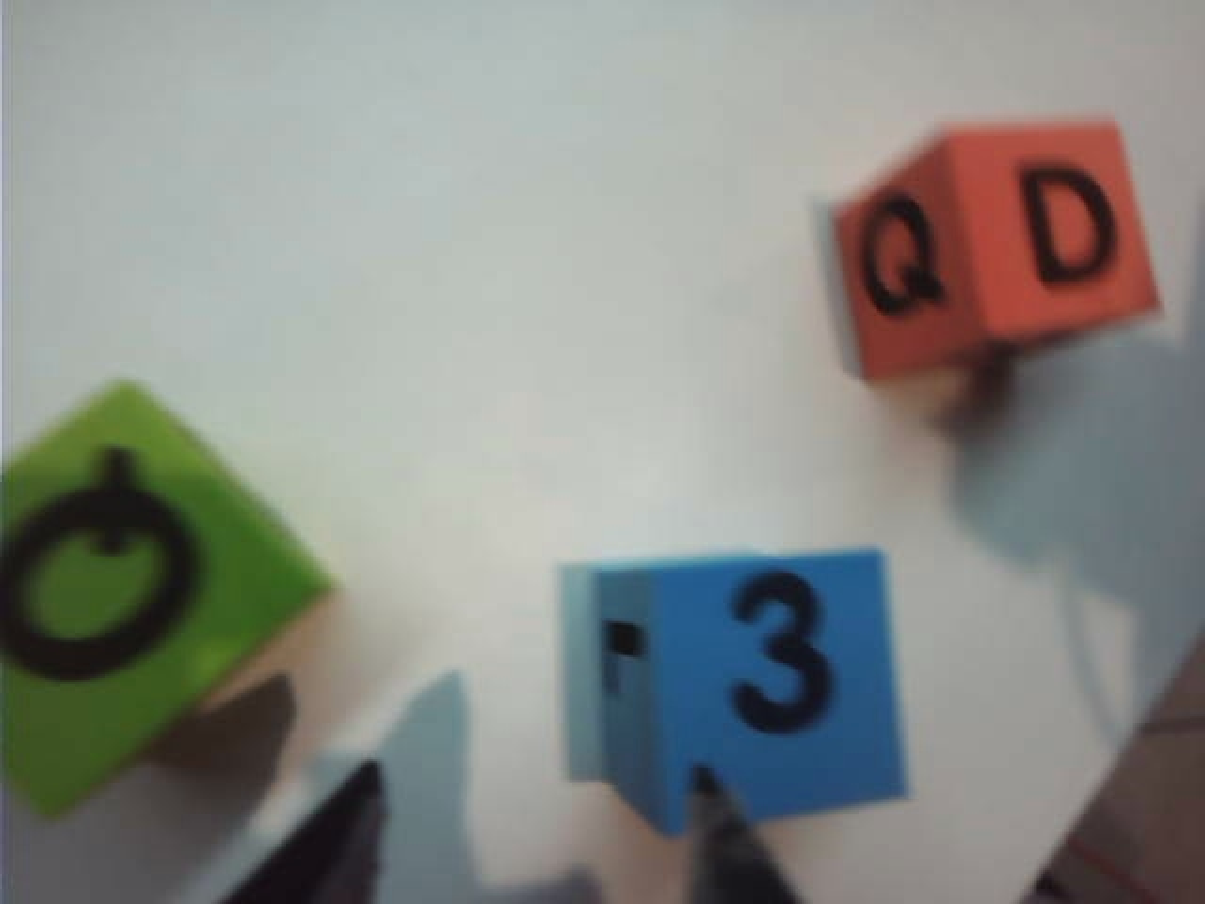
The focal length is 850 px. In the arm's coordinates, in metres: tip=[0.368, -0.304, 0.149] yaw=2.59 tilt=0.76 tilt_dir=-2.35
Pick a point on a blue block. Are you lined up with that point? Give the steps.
Blue block: pixel (746, 663)
Where the gripper would land if it went straight down: (477, 719)
Error right in the picture ≈ 0.047 m
Error up in the picture ≈ 0.015 m
Picture right, in the arm's axes = (cos(yaw), sin(yaw)) = (cos(2.59), sin(2.59)) = (-0.852, 0.524)
Picture up, in the arm's axes = (-sin(yaw), cos(yaw)) = (-0.524, -0.852)
Move = error right · picture right + error up · picture up = 0.047 · (-0.852, 0.524) + 0.015 · (-0.524, -0.852) = (-0.048, 0.012) m
Target = tip + move = (0.368, -0.304) + (-0.048, 0.012) = (0.320, -0.292) m
Length of the move = √((-0.048)² + 0.012²) = 0.049 m
Lined up (within 0.02 m)? 0.049 ≥ 0.02, so no
